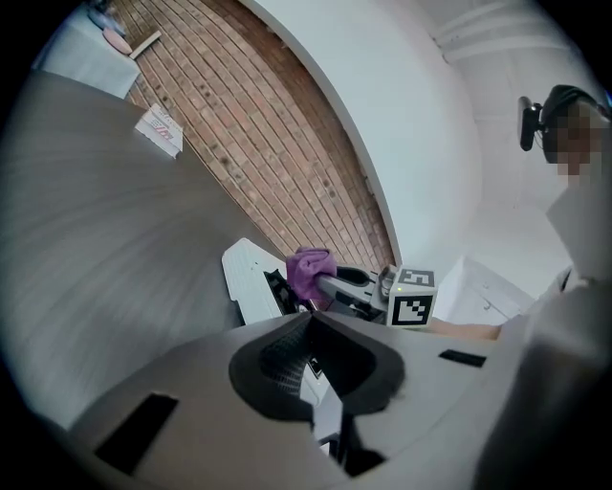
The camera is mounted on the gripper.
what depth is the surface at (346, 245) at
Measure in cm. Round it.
97

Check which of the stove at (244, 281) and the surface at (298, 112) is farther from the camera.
surface at (298, 112)

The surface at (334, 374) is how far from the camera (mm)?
79

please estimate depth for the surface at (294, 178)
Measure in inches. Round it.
28

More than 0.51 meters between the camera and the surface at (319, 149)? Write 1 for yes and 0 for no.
1

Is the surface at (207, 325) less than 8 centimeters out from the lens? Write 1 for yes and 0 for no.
0

